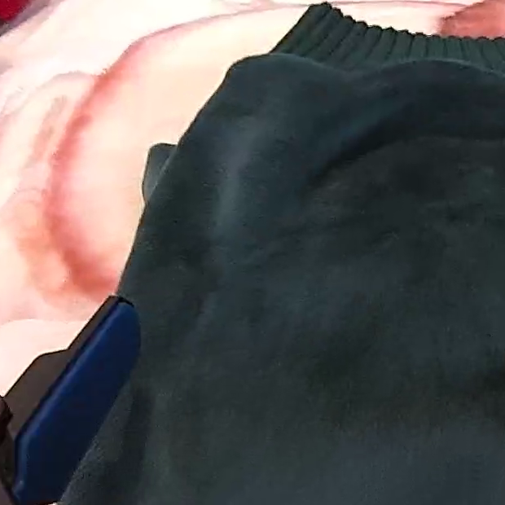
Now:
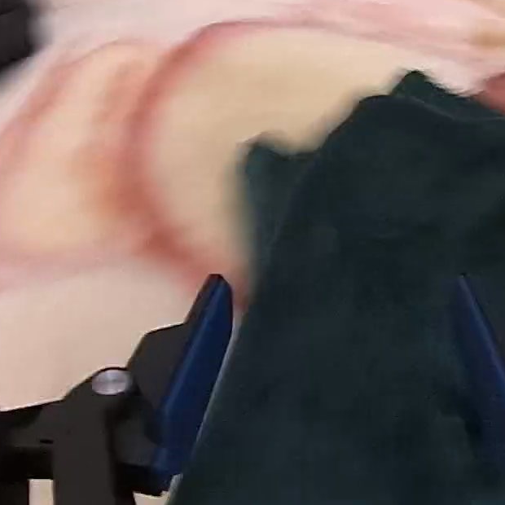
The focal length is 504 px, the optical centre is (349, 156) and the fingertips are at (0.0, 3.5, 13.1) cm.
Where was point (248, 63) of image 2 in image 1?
[176, 68]
